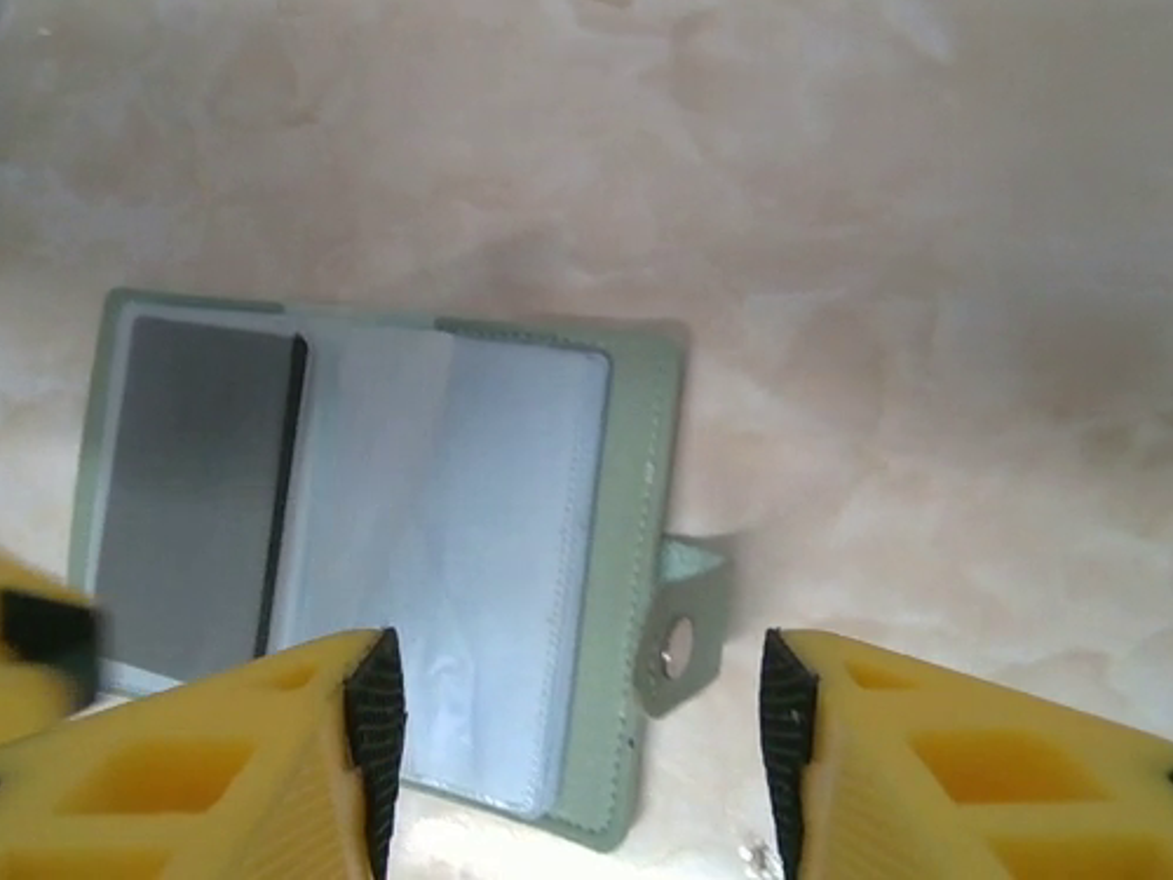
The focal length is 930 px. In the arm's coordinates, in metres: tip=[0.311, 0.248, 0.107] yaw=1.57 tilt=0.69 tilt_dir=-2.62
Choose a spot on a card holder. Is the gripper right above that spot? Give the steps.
Card holder: pixel (460, 540)
Going straight down, the gripper lands at: (767, 564)
Error right in the picture ~ -0.065 m
Error up in the picture ~ 0.003 m
Picture right, in the arm's axes = (cos(yaw), sin(yaw)) = (cos(1.57), sin(1.57)) = (0.001, 1.000)
Picture up, in the arm's axes = (-sin(yaw), cos(yaw)) = (-1.000, 0.001)
Move = error right * picture right + error up * picture up = -0.065 * (0.001, 1.000) + 0.003 * (-1.000, 0.001) = (-0.003, -0.065) m
Target = tip + move = (0.311, 0.248) + (-0.003, -0.065) = (0.308, 0.183) m
Distance to move = sqrt((-0.003)**2 + (-0.065)**2) = 0.065 m
Lined up (within 0.02 m)? 0.065 >= 0.02, so no
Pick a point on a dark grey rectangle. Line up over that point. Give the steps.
Dark grey rectangle: pixel (191, 486)
Going straight down, the gripper lands at: (767, 564)
Error right in the picture ~ -0.144 m
Error up in the picture ~ 0.014 m
Picture right, in the arm's axes = (cos(yaw), sin(yaw)) = (cos(1.57), sin(1.57)) = (0.001, 1.000)
Picture up, in the arm's axes = (-sin(yaw), cos(yaw)) = (-1.000, 0.001)
Move = error right * picture right + error up * picture up = -0.144 * (0.001, 1.000) + 0.014 * (-1.000, 0.001) = (-0.014, -0.144) m
Target = tip + move = (0.311, 0.248) + (-0.014, -0.144) = (0.297, 0.104) m
Distance to move = sqrt((-0.014)**2 + (-0.144)**2) = 0.145 m
Lined up before the move (within 0.02 m)? 0.145 >= 0.02, so no
